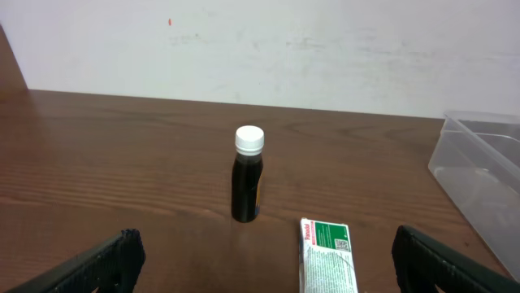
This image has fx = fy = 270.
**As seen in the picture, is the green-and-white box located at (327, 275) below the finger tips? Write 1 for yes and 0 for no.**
1.

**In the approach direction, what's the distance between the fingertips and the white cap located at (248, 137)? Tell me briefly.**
About 17.4 cm.

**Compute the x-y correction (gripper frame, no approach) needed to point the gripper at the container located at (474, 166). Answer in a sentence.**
Go 27.6 cm right and 10.0 cm down.

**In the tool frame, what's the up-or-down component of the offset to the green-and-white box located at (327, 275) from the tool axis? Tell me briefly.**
Looks like 13.2 cm down.

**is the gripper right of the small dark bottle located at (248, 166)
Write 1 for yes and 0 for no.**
1

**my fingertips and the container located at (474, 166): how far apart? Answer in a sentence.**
I estimate 36.9 cm.

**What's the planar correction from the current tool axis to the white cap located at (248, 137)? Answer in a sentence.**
Move 1.4 cm left and 3.8 cm down.

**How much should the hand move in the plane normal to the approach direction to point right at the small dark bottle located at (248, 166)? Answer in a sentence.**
Go 1.4 cm left and 6.9 cm down.

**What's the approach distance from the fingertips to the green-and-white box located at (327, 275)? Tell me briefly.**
Still 8.8 cm.

